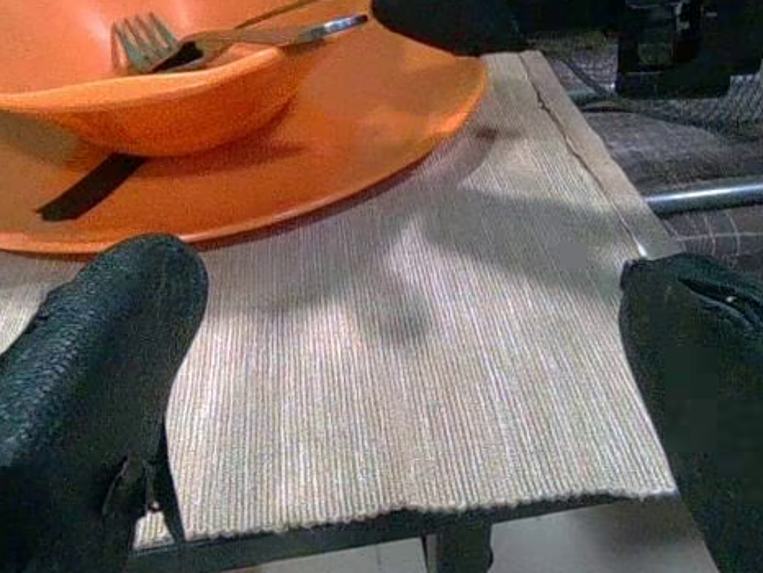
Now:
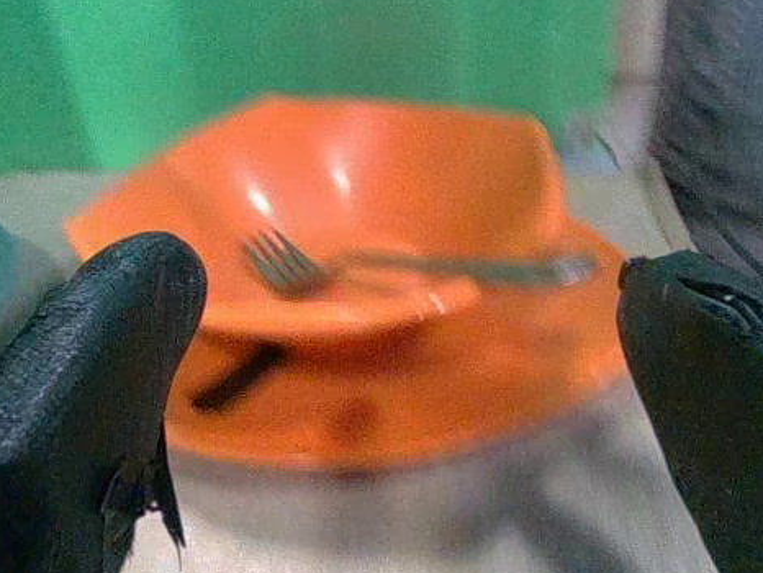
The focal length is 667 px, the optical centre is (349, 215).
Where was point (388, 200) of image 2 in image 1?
[230, 5]
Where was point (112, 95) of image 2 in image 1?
out of view
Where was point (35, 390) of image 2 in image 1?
on the gripper
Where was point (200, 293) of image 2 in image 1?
on the gripper
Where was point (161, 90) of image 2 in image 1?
out of view
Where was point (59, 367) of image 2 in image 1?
on the gripper
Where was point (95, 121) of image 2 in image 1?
out of view
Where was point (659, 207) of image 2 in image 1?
out of view
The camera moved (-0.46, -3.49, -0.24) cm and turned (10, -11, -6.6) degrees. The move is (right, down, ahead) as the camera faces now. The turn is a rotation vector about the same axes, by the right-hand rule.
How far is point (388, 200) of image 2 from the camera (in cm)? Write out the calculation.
Same point in image 1: (230, 5)
Lens distortion: small
Corrected for the turn = (230, 5) rotated by (-10, 11, 6.6) degrees = (378, 125)
Parallax in y = 125 - 200 = -75 px
Pixels from centre = 125 - 215 = -90 px
Depth = (focal length * move down - pixels from centre * move ahead) / parallax = (667 * (-3.49) - (-90) * (-0.24)) / (-75) = (-2327.83 - 21.6) / (-75) = -2349.43 / (-75) = 31.3 cm
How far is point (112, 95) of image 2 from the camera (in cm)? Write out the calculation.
Same point in image 1: out of view, so can't triangulate
Depth ~ 41.6 cm
